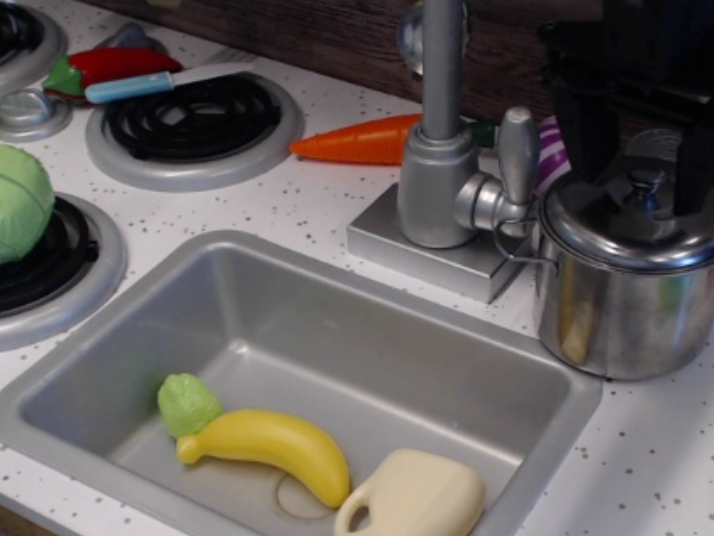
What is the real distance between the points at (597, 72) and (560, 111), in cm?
2.2
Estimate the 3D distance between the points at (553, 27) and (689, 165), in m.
0.081
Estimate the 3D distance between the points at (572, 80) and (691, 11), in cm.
5.9
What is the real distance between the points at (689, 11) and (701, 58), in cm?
2.1
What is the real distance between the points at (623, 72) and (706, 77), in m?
0.032
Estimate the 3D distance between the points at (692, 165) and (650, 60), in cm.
4.8
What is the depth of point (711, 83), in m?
0.399
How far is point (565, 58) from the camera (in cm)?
43.7
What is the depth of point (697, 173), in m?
0.424
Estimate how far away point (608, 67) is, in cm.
41.5
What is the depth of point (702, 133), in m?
0.407
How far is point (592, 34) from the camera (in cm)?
42.6
